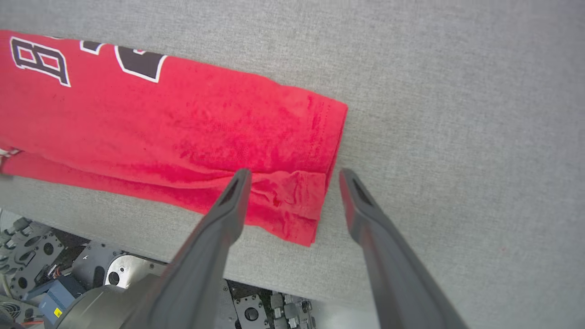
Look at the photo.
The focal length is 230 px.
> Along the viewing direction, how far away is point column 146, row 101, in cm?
Roughly 18 cm.
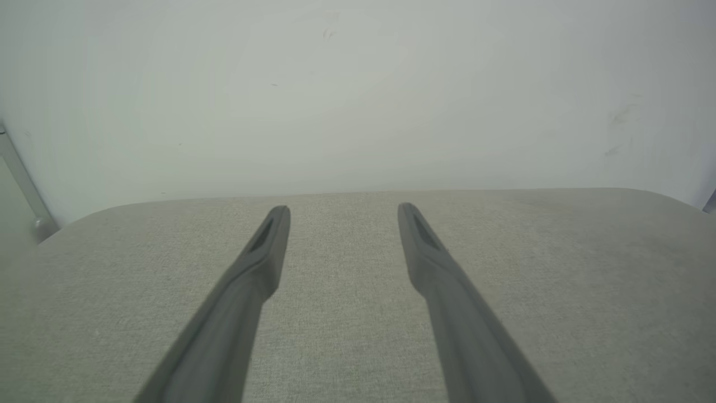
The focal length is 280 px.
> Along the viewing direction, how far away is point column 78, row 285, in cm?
Roughly 27 cm.
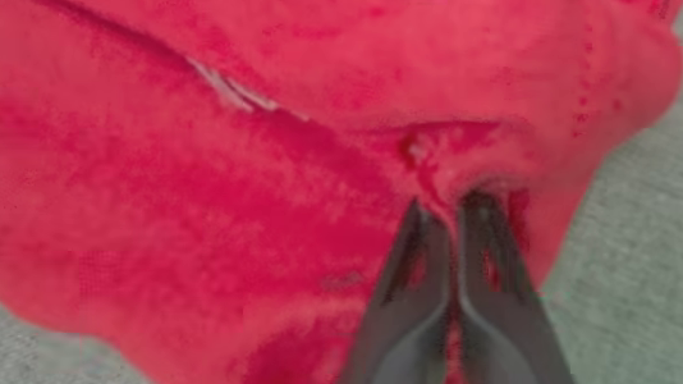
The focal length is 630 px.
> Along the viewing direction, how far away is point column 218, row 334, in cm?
Roughly 11 cm.
